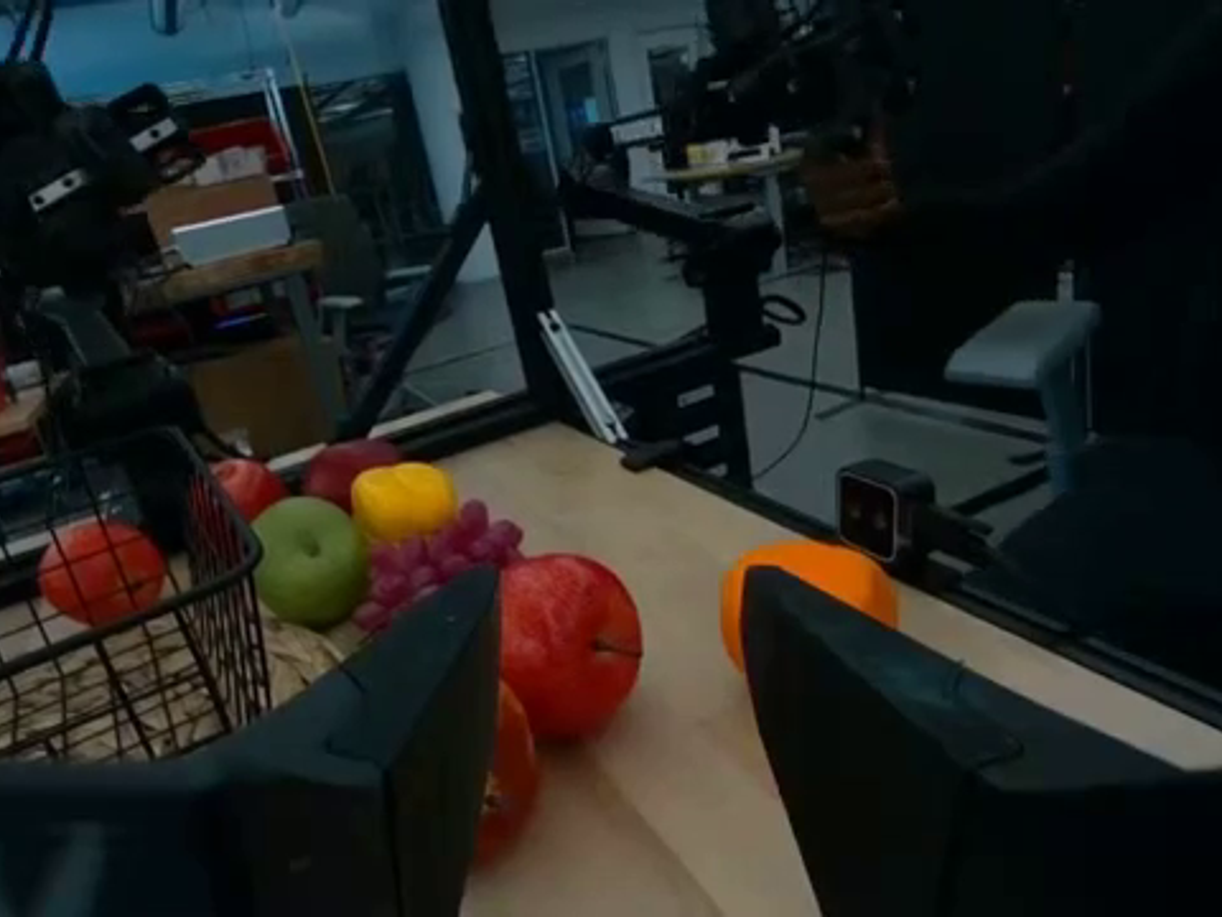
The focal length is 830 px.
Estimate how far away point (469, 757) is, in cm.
8.4
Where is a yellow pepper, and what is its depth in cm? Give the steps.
Position in the image: (406, 500)
Edges: (355, 510), (453, 492)
Size in the image = sqrt((453 - 355)^2 + (510 - 492)^2) = 100 px
Physical size ≈ 6.6 cm
Depth = focal length * physical size / size in the image = 830 * 6.6 / 100 = 54.8 cm
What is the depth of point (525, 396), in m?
0.86
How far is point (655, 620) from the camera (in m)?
0.47
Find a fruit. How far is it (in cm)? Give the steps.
Position in the image: (568, 645)
Edges: (569, 555), (575, 736)
Size in the image = sqrt((575 - 569)^2 + (736 - 555)^2) = 181 px
Physical size ≈ 8.0 cm
Depth = focal length * physical size / size in the image = 830 * 8.0 / 181 = 36.7 cm
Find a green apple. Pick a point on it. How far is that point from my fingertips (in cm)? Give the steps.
Where the fingertips would meet: pixel (637, 611), depth ≈ 11.0 cm
Green apple: pixel (314, 561), depth ≈ 50.3 cm
Forward = object depth - fingertip depth = 50.3 - 11.0 = 39.3 cm
Right of the fingertips ≈ -16.1 cm
Down from the fingertips ≈ 3.9 cm
Straight-line distance = sqrt(forward^2 + right^2 + down^2) = sqrt(39.3^2 + (-16.1)^2 + 3.9^2) = 42.6 cm
